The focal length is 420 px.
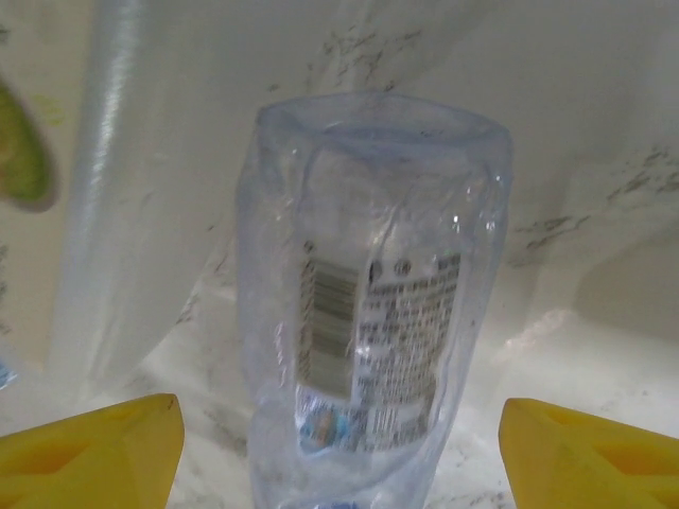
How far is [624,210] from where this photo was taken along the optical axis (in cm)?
8.8

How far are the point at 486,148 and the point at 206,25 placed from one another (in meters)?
0.08

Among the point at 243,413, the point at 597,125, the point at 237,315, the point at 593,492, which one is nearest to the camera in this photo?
the point at 593,492

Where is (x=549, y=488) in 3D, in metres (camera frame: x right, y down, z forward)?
(0.037, 0.040, 0.072)

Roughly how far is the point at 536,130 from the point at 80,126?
0.287 feet

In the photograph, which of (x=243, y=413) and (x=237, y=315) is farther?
(x=243, y=413)

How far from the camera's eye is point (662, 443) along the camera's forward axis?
0.07 meters

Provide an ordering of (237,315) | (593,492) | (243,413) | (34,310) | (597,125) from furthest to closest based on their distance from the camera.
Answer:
1. (243,413)
2. (237,315)
3. (34,310)
4. (597,125)
5. (593,492)

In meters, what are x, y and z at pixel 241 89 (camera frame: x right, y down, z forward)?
(-0.027, -0.046, 0.115)

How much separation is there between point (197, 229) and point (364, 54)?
0.282 ft

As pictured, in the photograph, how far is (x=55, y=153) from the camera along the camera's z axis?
2.78 inches

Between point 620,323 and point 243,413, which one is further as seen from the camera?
point 243,413

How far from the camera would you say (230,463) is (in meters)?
0.23

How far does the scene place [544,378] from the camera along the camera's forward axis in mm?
117

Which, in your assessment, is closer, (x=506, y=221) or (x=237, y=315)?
(x=506, y=221)

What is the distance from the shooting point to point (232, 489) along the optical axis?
0.805ft

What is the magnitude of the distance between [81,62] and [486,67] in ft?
0.24

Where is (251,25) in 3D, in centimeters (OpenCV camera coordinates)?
(-2.2, -5.9, 10.5)

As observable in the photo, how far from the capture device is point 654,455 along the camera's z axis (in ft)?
0.22

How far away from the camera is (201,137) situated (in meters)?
0.13

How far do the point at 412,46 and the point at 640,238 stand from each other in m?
0.07

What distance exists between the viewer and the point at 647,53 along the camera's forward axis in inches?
2.95

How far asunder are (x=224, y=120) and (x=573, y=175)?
0.09 m
